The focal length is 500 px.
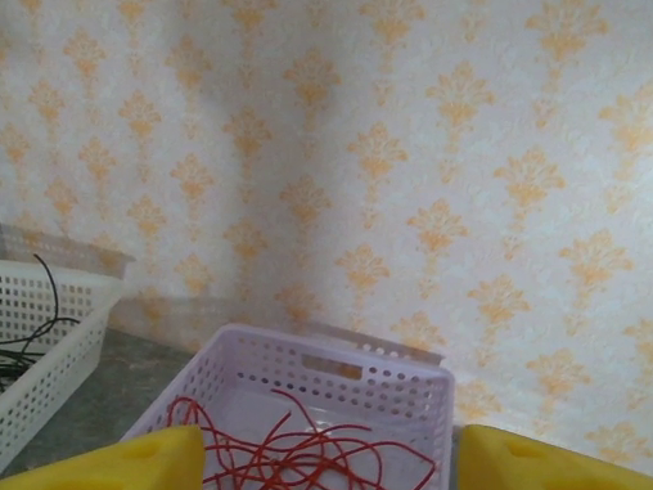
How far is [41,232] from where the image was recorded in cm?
71.5

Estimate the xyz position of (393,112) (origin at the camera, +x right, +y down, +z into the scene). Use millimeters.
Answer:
(62, -123, 469)

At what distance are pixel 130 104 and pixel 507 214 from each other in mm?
430

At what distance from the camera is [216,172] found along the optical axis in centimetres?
56.7

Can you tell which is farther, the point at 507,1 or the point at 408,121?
the point at 408,121

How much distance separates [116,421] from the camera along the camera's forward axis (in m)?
0.52

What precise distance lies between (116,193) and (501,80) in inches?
18.53

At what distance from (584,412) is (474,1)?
398 millimetres

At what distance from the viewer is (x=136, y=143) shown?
59.7cm

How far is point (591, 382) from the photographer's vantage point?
0.48 m

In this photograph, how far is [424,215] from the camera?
0.49 metres

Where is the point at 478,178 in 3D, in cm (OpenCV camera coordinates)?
(13.9, -6.1, 45.8)

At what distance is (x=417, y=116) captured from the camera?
0.46 m

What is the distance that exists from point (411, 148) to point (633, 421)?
339mm

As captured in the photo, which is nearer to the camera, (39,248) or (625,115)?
(625,115)

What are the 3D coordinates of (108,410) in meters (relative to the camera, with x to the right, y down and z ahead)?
(-0.235, 0.178, 0.535)

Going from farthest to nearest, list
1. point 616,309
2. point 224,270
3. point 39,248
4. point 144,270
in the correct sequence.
point 39,248
point 144,270
point 224,270
point 616,309

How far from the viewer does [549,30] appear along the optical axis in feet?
1.31

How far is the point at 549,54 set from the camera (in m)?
0.40

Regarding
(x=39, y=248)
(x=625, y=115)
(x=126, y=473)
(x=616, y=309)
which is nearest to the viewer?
(x=126, y=473)

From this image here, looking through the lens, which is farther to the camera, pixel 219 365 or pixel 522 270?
pixel 219 365

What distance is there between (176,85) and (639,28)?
433mm

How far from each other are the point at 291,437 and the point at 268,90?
13.88 inches
